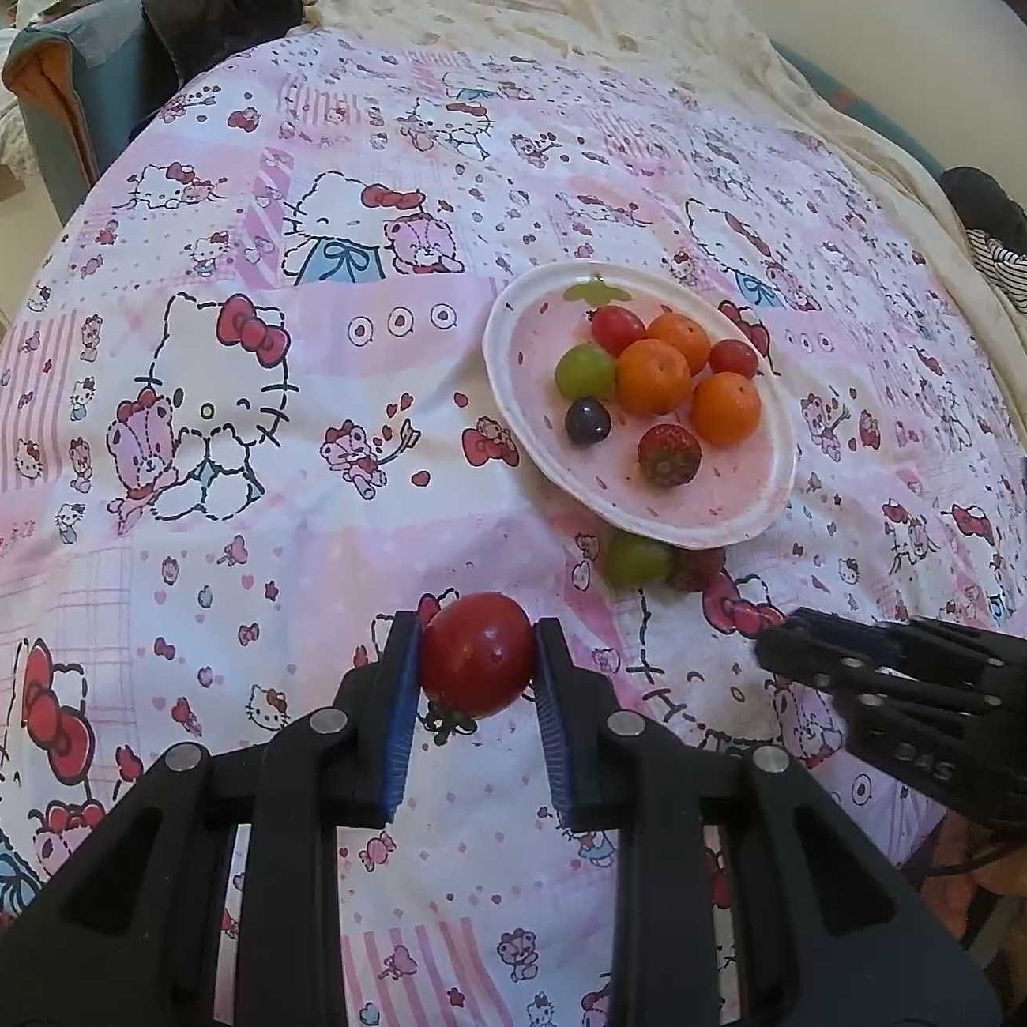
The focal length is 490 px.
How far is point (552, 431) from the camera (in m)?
0.248
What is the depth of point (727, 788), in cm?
6.3
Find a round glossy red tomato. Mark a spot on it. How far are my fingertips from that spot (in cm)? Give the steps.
Where the fingertips would meet: pixel (473, 633), depth ≈ 13.1 cm
Round glossy red tomato: pixel (478, 654), depth ≈ 10.6 cm
Ahead = object depth - fingertip depth = 10.6 - 13.1 = -2.5 cm
Right of the fingertips ≈ 0.1 cm
Down from the fingertips ≈ -0.2 cm
Straight-line distance = sqrt(ahead^2 + right^2 + down^2) = sqrt((-2.5)^2 + 0.1^2 + (-0.2)^2) = 2.5 cm
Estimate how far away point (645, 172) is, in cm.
37.4
